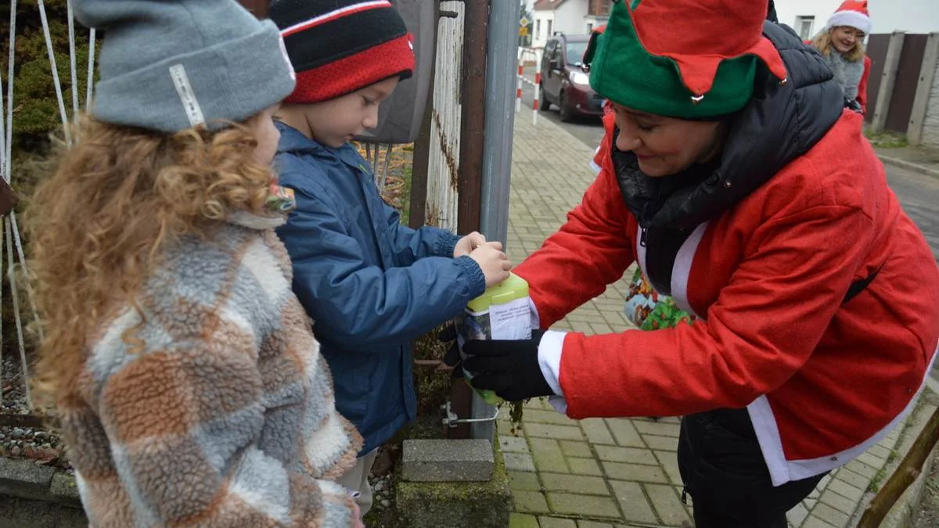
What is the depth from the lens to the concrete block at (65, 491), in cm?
255.1
